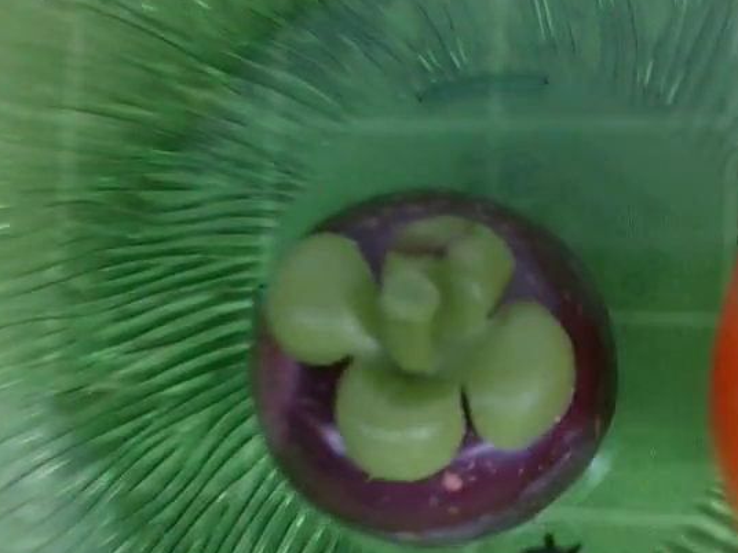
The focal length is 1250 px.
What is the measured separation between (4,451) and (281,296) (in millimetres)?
93

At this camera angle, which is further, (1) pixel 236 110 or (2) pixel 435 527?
(1) pixel 236 110

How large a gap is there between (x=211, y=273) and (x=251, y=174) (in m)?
0.023

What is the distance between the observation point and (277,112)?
266mm

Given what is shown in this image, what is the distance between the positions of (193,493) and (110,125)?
0.077 meters

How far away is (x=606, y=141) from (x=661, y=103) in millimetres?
13

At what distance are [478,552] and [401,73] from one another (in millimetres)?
99

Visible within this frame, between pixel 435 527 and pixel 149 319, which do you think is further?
pixel 149 319

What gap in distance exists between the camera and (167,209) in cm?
26.9

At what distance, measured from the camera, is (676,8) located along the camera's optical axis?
243 millimetres

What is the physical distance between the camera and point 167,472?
26.1 cm

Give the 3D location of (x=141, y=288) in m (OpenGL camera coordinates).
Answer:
(-0.048, -0.003, -0.268)

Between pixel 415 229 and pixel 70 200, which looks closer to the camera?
pixel 415 229

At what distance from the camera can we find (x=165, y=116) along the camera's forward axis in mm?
265

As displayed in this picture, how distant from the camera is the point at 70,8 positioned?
0.249 m

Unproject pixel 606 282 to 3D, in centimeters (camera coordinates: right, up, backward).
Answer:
(4.7, -0.1, -24.5)

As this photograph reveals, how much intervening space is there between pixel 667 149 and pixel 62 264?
0.125m

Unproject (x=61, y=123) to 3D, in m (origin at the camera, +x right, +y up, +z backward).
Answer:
(-0.061, 0.030, -0.257)

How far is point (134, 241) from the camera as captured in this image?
0.880 ft

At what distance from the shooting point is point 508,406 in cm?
18.0

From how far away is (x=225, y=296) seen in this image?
0.265 m
